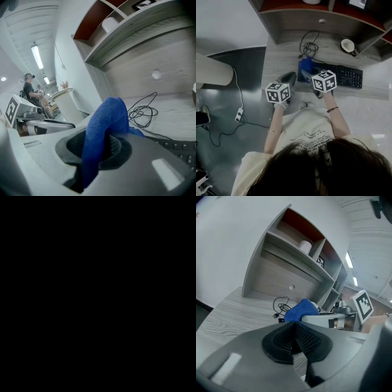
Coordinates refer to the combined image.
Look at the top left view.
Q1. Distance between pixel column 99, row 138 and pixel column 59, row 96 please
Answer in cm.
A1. Approx. 99.6 centimetres

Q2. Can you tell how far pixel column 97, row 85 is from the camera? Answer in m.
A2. Approx. 0.363 metres

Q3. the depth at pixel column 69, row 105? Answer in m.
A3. Approx. 0.950 metres

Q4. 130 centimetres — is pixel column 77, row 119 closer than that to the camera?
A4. Yes

